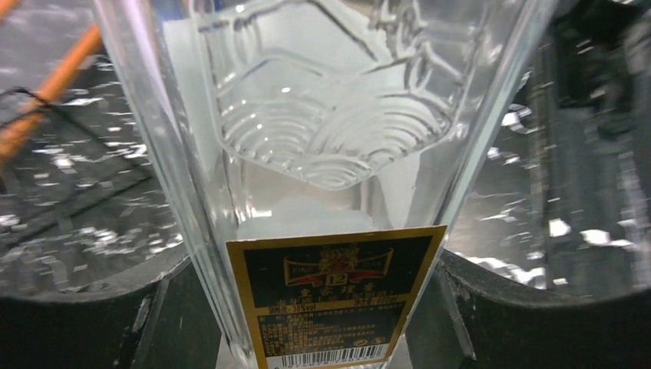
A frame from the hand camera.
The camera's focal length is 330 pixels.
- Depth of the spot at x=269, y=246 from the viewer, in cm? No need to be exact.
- 8 cm
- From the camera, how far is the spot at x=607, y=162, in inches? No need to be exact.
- 12 in
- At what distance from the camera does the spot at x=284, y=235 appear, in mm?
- 77 mm
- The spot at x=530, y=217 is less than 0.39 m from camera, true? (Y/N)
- Y
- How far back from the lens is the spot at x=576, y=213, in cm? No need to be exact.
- 29 cm
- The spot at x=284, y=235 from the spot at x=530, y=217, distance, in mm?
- 291 mm
